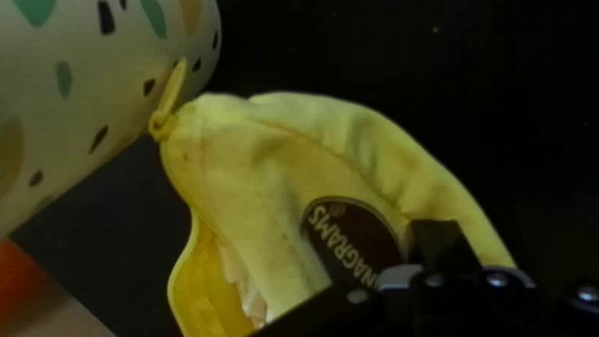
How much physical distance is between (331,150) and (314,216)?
21 millimetres

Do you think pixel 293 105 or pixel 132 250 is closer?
pixel 293 105

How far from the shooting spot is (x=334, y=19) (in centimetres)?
18.0

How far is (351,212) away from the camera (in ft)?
0.55

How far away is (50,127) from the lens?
11.6 centimetres

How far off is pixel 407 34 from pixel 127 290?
0.17 meters

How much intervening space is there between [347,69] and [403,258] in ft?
0.21

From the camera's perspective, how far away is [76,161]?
0.13 metres

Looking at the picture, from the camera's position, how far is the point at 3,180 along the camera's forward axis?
106 mm

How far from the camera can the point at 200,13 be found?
180 mm

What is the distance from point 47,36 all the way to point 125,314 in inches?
7.34

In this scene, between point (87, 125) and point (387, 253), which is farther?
point (387, 253)

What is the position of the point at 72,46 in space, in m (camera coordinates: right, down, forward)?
(-0.047, -0.025, 0.121)

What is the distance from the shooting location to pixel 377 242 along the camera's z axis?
0.17m

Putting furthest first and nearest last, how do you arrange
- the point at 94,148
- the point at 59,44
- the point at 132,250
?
the point at 132,250
the point at 94,148
the point at 59,44

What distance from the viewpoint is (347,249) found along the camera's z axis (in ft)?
0.55

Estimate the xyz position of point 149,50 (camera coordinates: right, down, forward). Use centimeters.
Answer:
(-3.9, -3.1, 15.1)

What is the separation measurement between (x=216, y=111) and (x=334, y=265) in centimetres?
5.8

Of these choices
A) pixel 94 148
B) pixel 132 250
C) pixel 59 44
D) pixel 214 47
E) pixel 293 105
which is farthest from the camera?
pixel 132 250

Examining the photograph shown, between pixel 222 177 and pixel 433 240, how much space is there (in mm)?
64

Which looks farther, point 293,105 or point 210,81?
point 210,81

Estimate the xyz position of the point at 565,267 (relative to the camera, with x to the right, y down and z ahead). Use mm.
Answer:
(91, 34, 183)

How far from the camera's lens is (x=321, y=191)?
16.8cm
